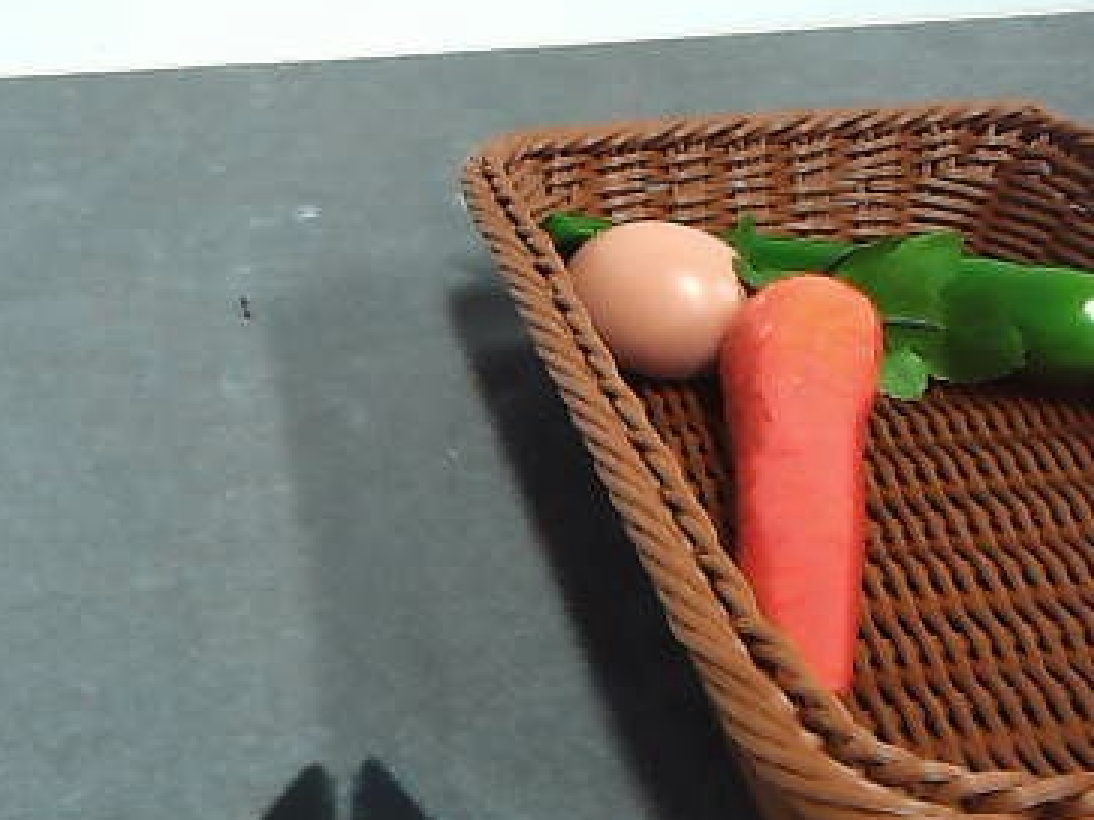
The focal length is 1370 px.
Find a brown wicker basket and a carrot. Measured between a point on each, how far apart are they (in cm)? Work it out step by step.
Brown wicker basket: pixel (1068, 788), depth ≈ 19.1 cm
Carrot: pixel (800, 351), depth ≈ 33.3 cm
Difference across the image ≈ 7.4 cm
Depth difference = 33.3 - 19.1 = 14.2 cm
Total distance = √(difference across the image² + depth difference²) = √(7.4² + 14.2²) = 16.0 cm
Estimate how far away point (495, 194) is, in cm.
40.5
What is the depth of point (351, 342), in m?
0.455
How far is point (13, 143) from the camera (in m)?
0.628
